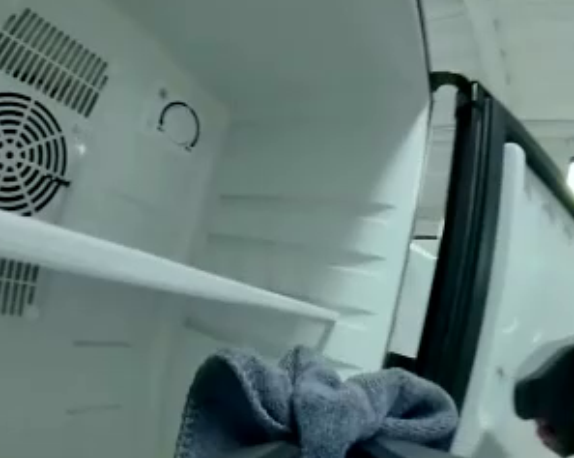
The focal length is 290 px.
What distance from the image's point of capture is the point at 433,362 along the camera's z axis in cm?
16.8

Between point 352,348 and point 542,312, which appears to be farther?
point 542,312

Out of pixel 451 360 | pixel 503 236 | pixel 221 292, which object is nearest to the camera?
pixel 221 292

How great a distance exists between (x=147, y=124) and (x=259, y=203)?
0.398 feet

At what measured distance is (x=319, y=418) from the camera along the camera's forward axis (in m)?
0.087

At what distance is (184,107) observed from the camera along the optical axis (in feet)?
0.917

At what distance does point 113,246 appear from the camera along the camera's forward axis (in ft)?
0.224

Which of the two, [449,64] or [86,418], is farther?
[449,64]

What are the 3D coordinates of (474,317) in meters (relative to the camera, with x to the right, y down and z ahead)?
(0.130, 0.057, 0.170)

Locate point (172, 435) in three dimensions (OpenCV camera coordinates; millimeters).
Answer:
(-118, 195, 232)

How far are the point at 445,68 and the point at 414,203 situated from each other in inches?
92.07

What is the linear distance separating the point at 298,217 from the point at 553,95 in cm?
253.0

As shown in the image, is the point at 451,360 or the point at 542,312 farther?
the point at 542,312

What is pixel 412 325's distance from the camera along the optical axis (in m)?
0.196

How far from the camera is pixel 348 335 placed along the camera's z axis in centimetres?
19.1

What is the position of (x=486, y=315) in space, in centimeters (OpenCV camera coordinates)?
(14.7, 5.9, 17.9)

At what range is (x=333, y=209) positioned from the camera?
0.230m

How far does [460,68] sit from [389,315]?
240.2cm

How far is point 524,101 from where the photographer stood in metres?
1.791

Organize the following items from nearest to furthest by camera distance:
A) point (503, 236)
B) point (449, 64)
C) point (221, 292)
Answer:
point (221, 292) → point (503, 236) → point (449, 64)

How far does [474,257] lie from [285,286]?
0.144 m

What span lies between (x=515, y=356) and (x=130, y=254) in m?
0.298

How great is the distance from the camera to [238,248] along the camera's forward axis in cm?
26.1
